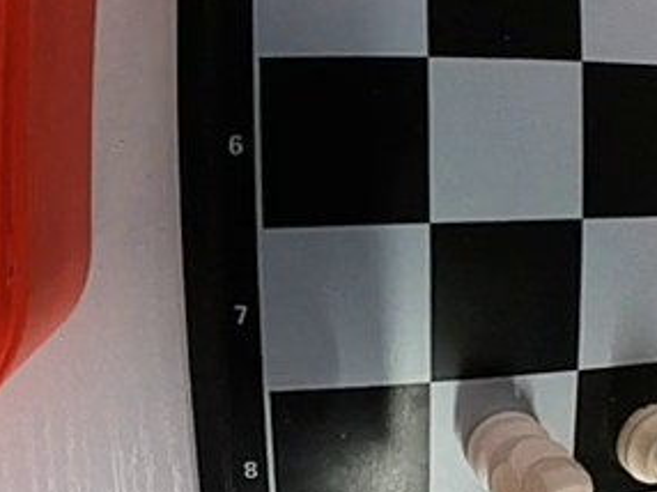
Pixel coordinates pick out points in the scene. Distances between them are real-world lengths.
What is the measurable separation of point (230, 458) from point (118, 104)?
0.075 metres

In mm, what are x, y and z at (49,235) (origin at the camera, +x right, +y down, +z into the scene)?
(-45, -2, 120)

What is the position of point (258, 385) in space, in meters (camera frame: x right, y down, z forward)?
(-0.014, 0.027, 0.149)

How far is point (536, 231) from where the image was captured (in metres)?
0.150

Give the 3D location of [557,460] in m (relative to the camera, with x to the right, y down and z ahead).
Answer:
(0.039, 0.037, 0.128)

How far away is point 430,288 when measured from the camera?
0.150 meters

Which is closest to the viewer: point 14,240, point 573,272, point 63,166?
point 14,240

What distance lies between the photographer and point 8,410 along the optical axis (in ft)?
0.527

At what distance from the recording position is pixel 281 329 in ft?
0.487

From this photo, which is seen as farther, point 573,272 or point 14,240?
point 573,272

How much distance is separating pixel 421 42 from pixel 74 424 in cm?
10.8

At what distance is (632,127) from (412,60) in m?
0.048

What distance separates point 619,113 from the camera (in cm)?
14.9

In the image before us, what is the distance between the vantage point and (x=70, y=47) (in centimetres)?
13.0

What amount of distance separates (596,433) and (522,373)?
0.076 feet

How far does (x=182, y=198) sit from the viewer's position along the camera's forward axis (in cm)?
14.5

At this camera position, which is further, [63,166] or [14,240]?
[63,166]

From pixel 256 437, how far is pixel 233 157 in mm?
55

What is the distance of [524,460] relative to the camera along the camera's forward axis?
132mm

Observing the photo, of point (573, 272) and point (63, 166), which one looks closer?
point (63, 166)

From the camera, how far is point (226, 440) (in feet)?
0.493

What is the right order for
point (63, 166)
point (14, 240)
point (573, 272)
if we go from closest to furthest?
point (14, 240) → point (63, 166) → point (573, 272)

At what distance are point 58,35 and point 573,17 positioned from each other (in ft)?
0.318
